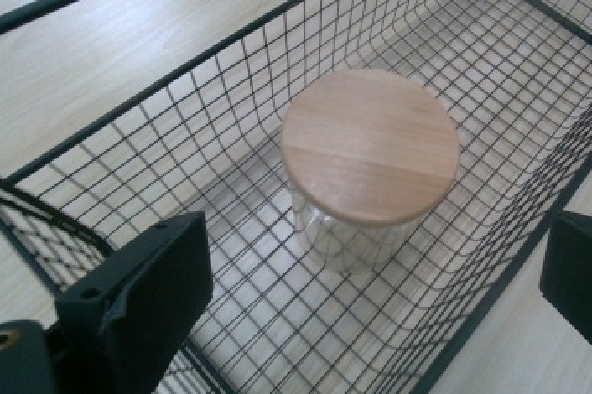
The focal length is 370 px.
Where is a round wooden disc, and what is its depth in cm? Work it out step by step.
Position in the image: (371, 141)
Edges: (282, 147), (458, 147)
Size in the image = 458 - 282 = 176 px
Physical size ≈ 6.6 cm
Depth = focal length · physical size / size in the image = 370 · 6.6 / 176 = 13.9 cm
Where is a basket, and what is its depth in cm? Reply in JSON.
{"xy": [539, 71], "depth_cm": 27.7}
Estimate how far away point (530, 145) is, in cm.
24.9
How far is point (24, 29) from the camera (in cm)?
25.1
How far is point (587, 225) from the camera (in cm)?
8.2
